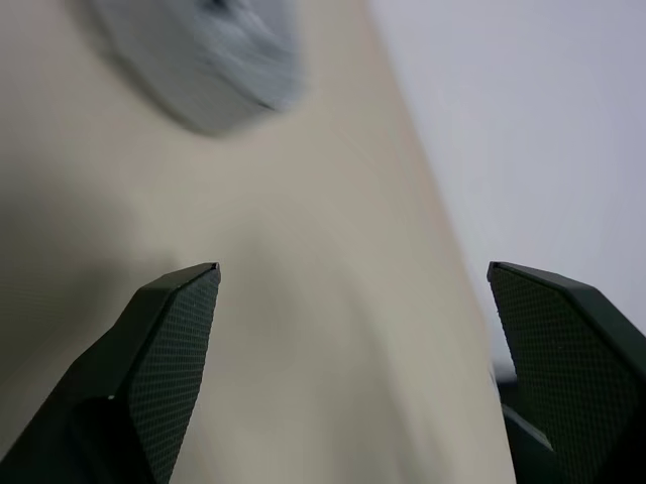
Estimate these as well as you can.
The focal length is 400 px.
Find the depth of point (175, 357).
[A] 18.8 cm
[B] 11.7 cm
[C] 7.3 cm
[C]
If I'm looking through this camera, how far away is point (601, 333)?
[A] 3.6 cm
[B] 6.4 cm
[B]
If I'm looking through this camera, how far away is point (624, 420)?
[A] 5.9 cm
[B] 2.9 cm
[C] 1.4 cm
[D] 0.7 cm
[A]
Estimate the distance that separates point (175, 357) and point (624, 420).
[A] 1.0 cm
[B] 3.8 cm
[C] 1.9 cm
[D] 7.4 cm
[D]
